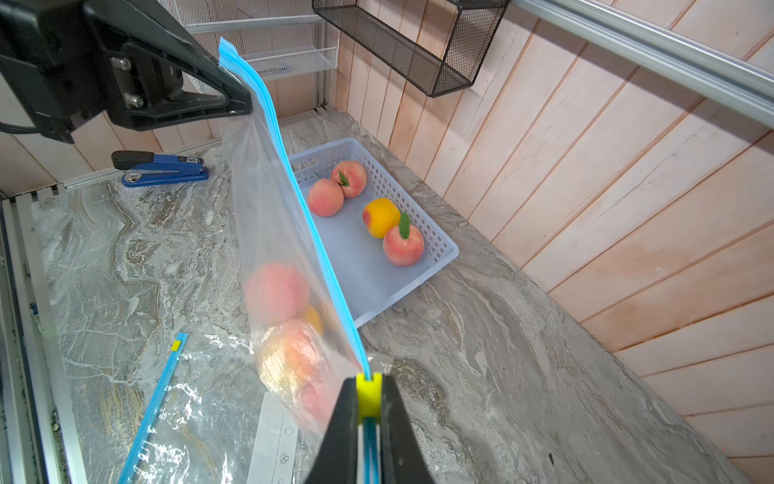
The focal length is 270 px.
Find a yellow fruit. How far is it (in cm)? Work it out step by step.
Position in the image: (380, 212)
Opposite edges: (367, 228), (394, 204)
Size in pixels = sqrt((394 - 367)**2 + (228 - 204)**2) = 36 px
Real size ~ 6.9 cm
Distance = focal length * real size / size in pixels = 270 * 6.9 / 36 = 51.8 cm
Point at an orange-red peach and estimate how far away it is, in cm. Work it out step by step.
Position in the image: (404, 251)
Opposite edges: (383, 247), (423, 245)
Size in pixels = sqrt((423 - 383)**2 + (247 - 245)**2) = 40 px
Real size ~ 7.5 cm
Distance = focal length * real size / size in pixels = 270 * 7.5 / 40 = 50.6 cm
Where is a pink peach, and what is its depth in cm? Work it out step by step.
Position in the image: (326, 195)
Opposite edges: (311, 187), (338, 209)
Size in pixels = sqrt((338 - 311)**2 + (209 - 187)**2) = 35 px
Real size ~ 6.8 cm
Distance = focal length * real size / size in pixels = 270 * 6.8 / 35 = 52.5 cm
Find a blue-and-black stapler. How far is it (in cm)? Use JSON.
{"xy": [149, 168], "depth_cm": 53.6}
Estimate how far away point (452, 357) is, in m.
0.446
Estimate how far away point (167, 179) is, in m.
0.560
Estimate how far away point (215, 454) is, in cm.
33.6
